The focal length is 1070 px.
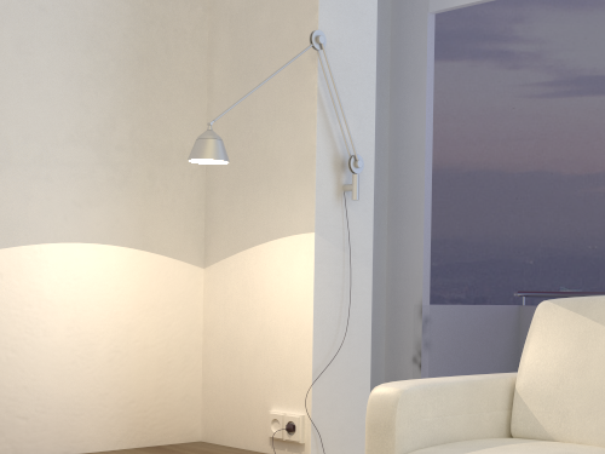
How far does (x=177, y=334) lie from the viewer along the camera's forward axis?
15.5ft

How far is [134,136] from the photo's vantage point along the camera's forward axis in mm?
4609

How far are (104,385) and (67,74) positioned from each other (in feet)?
4.23

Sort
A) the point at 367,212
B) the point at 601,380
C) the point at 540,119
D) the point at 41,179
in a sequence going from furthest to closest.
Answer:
1. the point at 540,119
2. the point at 367,212
3. the point at 41,179
4. the point at 601,380

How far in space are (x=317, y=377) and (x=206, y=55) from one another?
158 cm

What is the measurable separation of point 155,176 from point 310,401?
3.94 ft

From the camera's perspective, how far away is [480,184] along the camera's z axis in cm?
1061

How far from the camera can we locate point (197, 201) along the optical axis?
4831 mm

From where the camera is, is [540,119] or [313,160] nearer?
[313,160]

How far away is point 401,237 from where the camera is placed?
7.40 meters

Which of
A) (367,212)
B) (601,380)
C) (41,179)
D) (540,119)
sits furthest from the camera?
(540,119)

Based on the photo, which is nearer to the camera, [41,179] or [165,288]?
[41,179]

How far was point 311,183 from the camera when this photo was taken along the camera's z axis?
4.37m

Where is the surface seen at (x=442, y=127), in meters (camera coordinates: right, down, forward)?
(1.38, -0.97, 10.68)

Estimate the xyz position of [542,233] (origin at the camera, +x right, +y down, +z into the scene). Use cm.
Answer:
(234, 6, 1051)

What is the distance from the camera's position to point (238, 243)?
468 centimetres

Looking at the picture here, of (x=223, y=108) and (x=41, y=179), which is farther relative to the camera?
(x=223, y=108)

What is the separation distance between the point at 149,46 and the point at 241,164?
64 cm

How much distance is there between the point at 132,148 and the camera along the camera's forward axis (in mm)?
4599

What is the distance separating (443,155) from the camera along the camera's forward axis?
10661 mm

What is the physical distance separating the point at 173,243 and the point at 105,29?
3.13 ft

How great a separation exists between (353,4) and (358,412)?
171 centimetres

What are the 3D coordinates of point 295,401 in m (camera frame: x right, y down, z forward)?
(-0.03, 0.72, 4.37)
